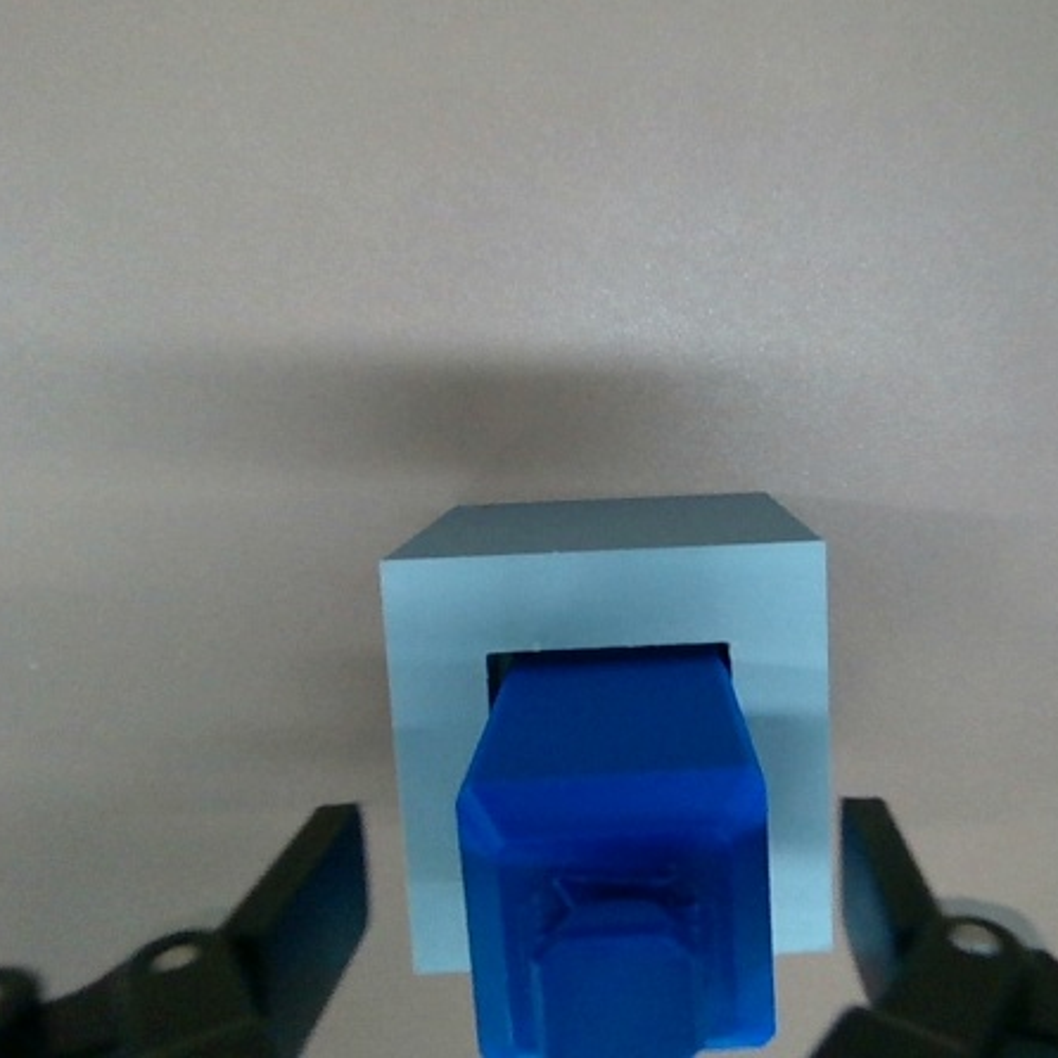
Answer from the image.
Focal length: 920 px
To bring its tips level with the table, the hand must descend 112 mm.
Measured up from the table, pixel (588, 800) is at 134 mm.
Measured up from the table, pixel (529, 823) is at 135 mm.
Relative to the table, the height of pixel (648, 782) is 132 mm.
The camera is 262 mm above the table.
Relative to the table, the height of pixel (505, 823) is 135 mm.
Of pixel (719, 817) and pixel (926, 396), pixel (926, 396) is lower.
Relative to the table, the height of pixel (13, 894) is 0 mm.
